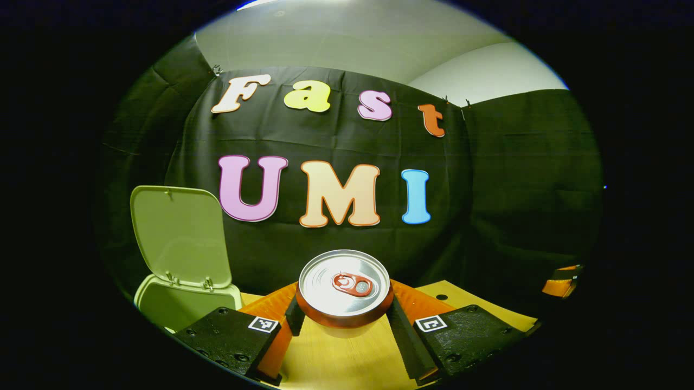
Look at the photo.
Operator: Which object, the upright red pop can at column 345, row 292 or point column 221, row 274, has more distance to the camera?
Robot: Point column 221, row 274 sits farther back.
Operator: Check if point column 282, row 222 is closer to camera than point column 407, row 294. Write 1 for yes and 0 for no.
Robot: 0
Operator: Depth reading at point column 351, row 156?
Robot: Approximately 27.9 in.
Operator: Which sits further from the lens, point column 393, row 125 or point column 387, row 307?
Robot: Point column 393, row 125 is the more distant one.
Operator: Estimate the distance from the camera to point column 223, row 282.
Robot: About 7.9 in from the camera.
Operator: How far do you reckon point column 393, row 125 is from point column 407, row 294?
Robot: Best guess: 32.8 in.
